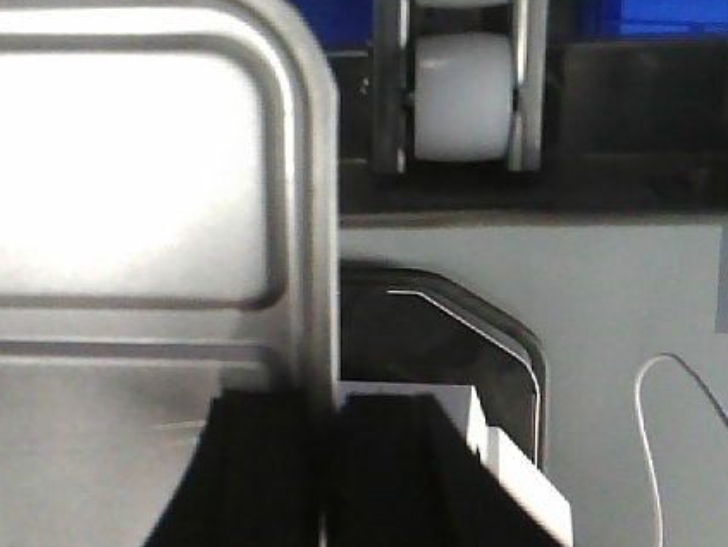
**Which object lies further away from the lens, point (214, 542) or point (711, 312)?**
Point (711, 312).

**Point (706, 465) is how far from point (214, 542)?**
~92.0 cm.

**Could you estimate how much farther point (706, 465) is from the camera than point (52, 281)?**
~78.4 cm.

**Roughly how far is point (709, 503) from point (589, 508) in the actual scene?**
~14.0 cm.

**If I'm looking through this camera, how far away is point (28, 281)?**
~12.6 cm.

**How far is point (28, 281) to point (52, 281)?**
~0.4 cm.

